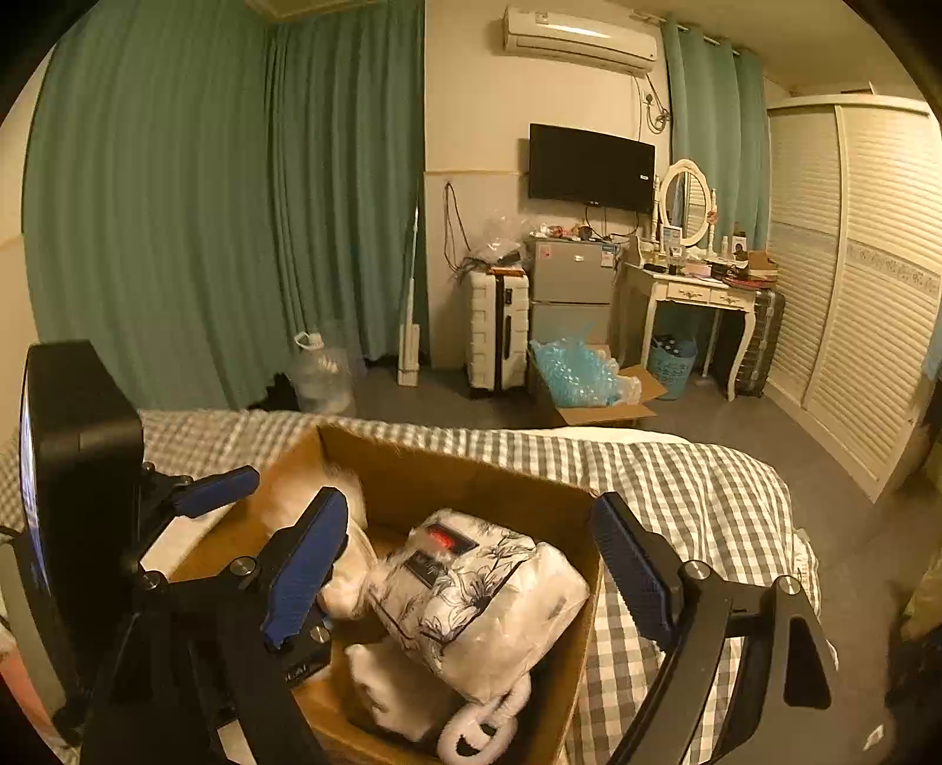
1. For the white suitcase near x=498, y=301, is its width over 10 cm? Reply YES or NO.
YES.
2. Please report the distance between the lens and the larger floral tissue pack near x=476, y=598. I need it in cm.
13.8 cm.
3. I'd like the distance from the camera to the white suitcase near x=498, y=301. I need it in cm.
160.2 cm.
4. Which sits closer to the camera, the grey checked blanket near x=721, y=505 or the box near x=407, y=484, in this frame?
The box.
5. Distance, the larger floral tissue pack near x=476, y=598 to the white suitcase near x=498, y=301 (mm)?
1555 mm.
